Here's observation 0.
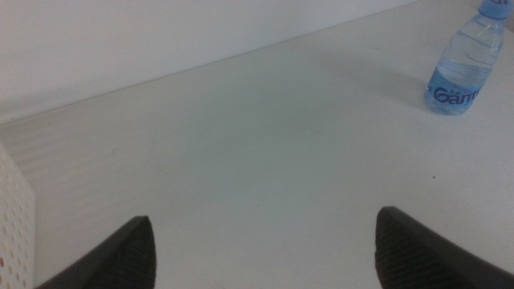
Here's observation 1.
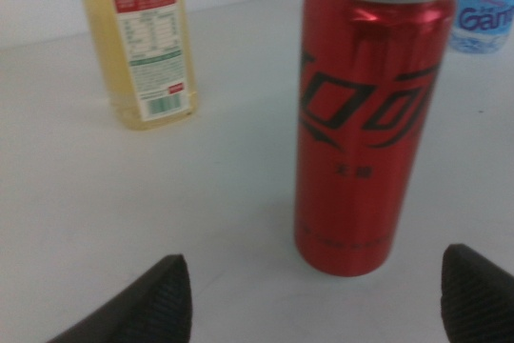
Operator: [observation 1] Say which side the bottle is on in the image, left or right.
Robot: left
